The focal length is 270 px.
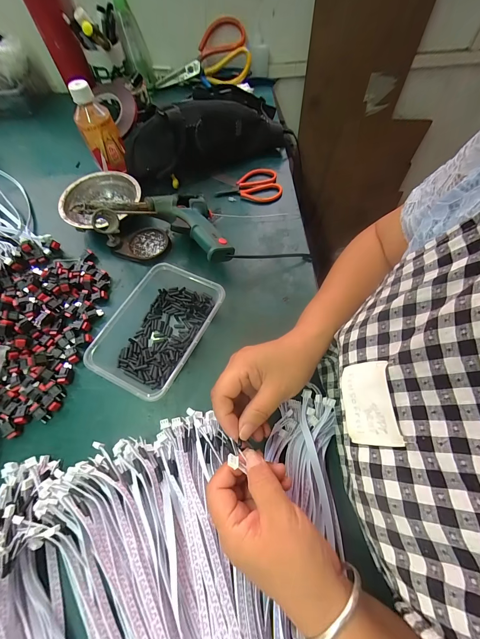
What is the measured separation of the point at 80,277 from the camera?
15.81 inches

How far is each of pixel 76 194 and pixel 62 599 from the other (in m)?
0.523

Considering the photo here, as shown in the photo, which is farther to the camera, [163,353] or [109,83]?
[109,83]

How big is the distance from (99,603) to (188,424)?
15.6 centimetres

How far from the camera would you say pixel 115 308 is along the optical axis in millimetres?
398

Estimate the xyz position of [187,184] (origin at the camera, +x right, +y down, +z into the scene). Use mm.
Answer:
(-93, -240, 484)

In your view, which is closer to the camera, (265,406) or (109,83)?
(265,406)

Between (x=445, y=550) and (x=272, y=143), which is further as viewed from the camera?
(x=272, y=143)

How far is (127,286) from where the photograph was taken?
0.407 metres

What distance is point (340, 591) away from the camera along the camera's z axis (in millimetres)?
178

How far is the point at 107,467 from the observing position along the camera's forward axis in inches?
11.00

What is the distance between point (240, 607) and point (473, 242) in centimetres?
33.4

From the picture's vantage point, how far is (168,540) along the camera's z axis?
255 mm

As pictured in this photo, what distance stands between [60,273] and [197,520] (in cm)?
37.5

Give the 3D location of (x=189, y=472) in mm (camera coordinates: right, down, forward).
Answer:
(-52, 158, 281)

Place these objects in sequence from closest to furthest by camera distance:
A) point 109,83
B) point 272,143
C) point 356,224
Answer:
point 272,143 → point 109,83 → point 356,224

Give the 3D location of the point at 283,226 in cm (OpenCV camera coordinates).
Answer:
(7.0, -15.0, 43.8)

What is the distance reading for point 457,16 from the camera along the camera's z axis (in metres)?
0.511

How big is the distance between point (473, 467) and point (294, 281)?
28.5 cm

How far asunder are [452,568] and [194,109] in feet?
1.851

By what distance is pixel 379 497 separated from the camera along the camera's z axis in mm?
178

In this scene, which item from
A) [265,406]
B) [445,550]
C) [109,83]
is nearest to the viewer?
[445,550]

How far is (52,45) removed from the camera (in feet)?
1.760
